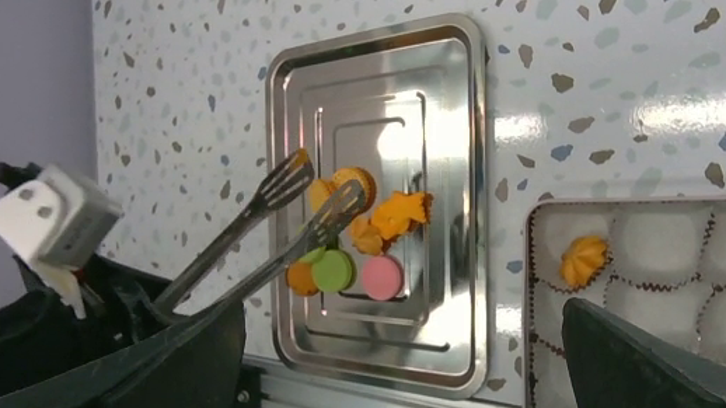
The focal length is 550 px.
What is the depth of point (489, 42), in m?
0.477
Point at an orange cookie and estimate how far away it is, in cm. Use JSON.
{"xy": [302, 283], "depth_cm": 59.2}
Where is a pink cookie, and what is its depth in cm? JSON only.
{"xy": [383, 271], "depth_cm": 53.9}
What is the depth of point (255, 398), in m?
0.647
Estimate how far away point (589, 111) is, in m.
0.438
